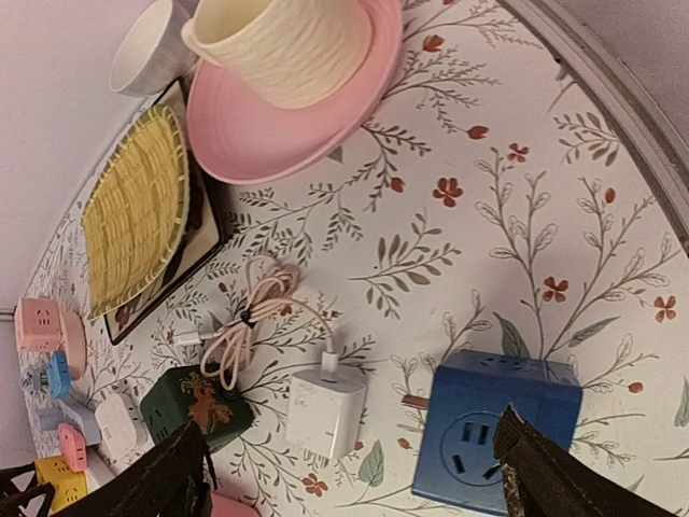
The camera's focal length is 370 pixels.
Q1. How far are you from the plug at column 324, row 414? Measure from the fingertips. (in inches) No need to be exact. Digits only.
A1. 4

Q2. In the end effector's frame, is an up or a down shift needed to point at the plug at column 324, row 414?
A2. down

